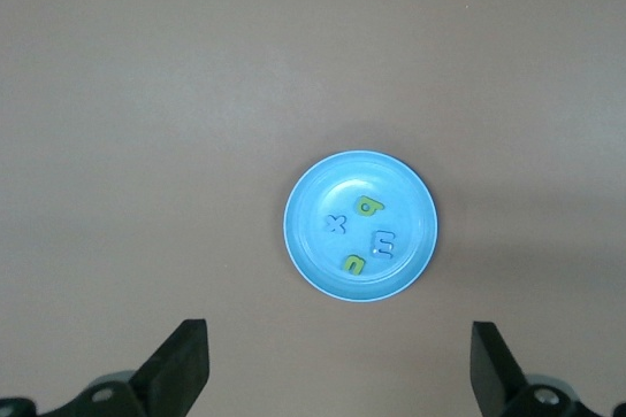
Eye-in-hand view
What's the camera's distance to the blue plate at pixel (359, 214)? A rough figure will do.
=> The camera is 24 inches from the blue plate at pixel (359, 214).
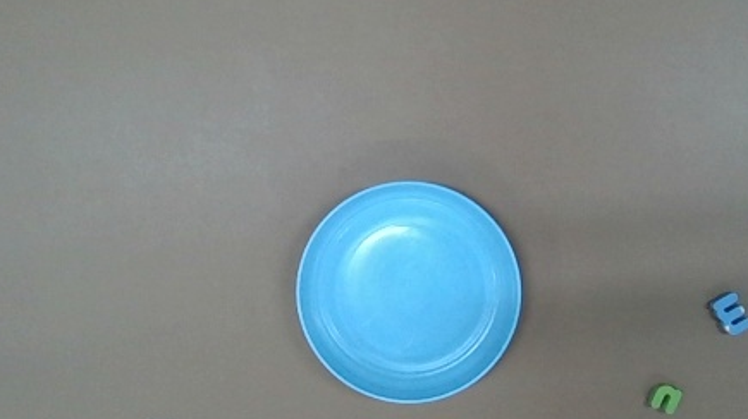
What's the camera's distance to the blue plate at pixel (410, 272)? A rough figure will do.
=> The camera is 24 inches from the blue plate at pixel (410, 272).
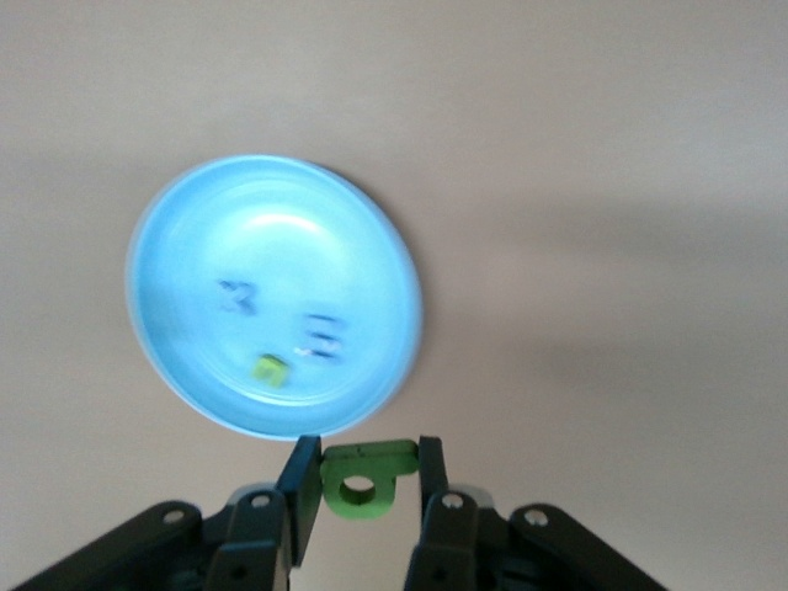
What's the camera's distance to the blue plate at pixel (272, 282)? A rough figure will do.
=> The camera is 13 inches from the blue plate at pixel (272, 282).
